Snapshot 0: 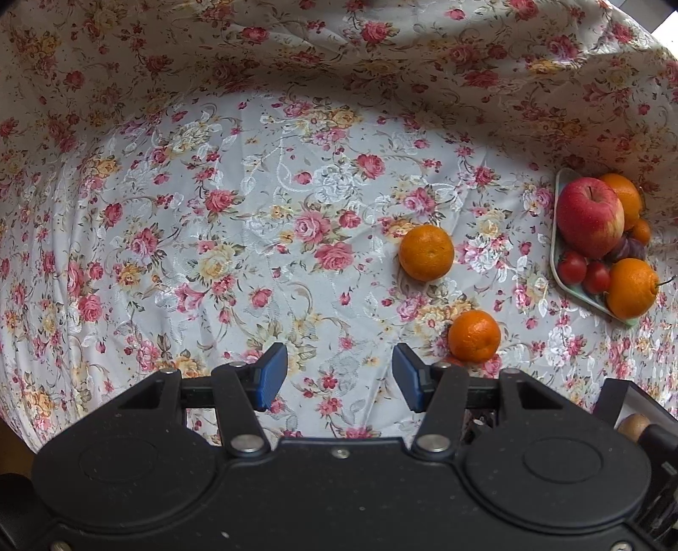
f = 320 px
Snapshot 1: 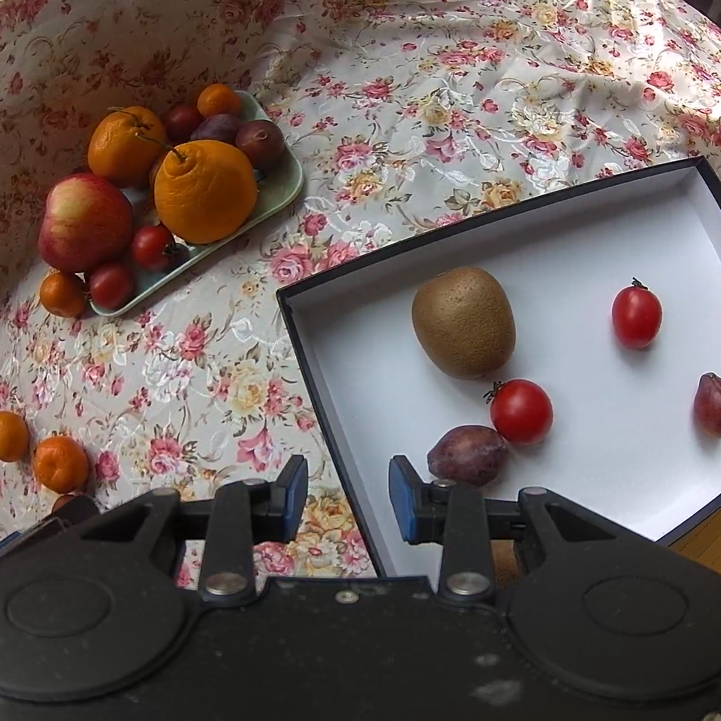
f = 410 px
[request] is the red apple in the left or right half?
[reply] Left.
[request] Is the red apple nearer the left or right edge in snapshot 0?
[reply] Right.
